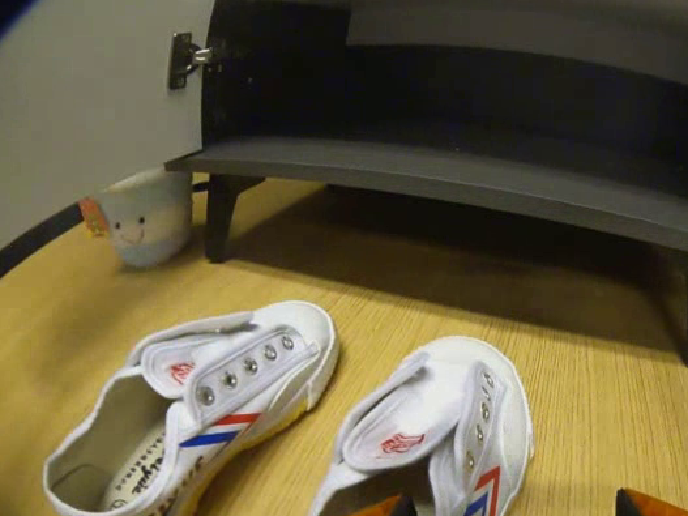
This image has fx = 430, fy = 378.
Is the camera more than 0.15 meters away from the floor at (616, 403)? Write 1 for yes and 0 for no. 1
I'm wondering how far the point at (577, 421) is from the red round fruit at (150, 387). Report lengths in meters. Not in frame.
